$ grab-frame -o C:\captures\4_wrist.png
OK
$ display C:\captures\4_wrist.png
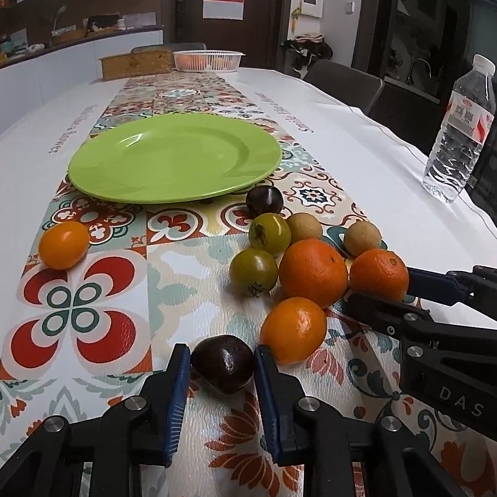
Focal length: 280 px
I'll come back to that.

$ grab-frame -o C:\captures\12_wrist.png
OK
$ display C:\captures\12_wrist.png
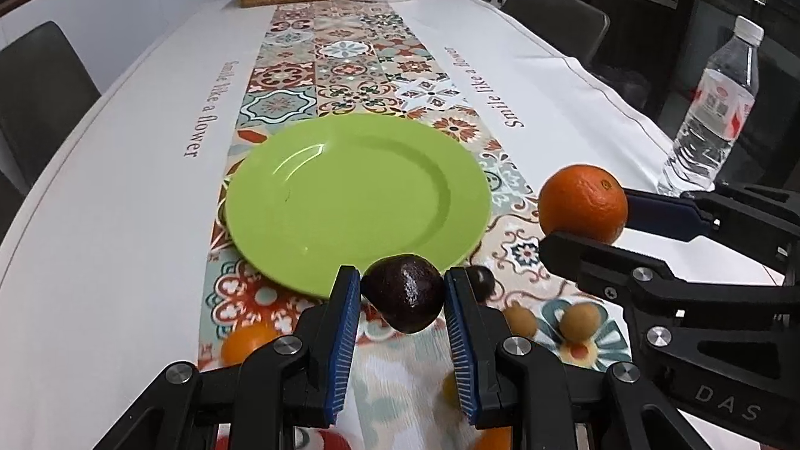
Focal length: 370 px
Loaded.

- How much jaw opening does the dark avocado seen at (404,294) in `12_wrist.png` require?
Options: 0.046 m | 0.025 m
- 0.025 m
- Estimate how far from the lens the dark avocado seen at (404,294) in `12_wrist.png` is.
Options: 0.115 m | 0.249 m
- 0.115 m
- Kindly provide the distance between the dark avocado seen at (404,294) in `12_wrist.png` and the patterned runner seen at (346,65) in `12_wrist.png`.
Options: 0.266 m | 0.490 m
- 0.490 m
